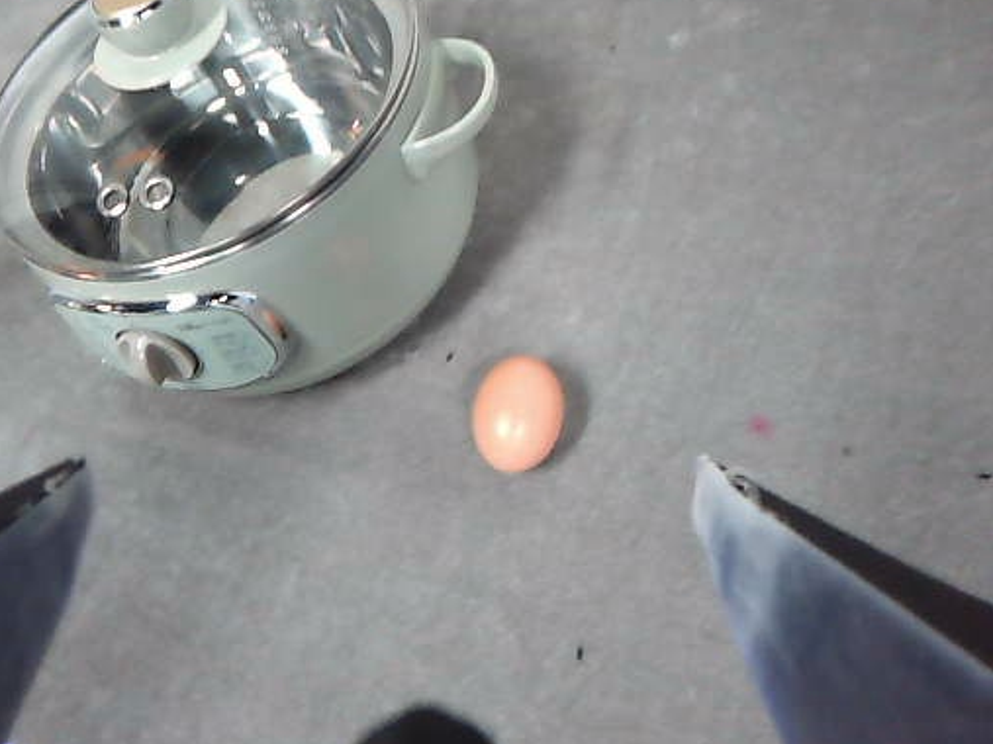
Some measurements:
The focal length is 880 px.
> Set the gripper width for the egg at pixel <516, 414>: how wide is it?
about 4.4 centimeters
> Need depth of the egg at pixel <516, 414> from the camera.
about 40.5 centimeters
